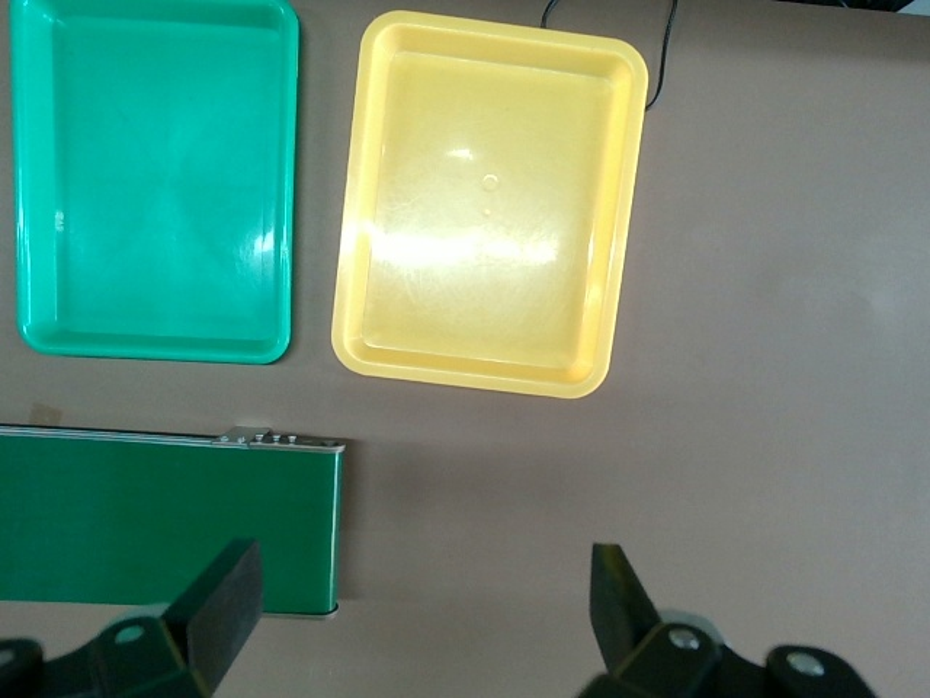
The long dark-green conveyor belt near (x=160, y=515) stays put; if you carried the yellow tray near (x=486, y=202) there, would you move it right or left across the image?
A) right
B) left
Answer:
B
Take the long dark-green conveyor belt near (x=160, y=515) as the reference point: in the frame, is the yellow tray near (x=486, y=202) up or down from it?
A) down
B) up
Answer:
B
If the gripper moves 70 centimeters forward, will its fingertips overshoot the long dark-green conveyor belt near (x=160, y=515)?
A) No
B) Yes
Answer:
B
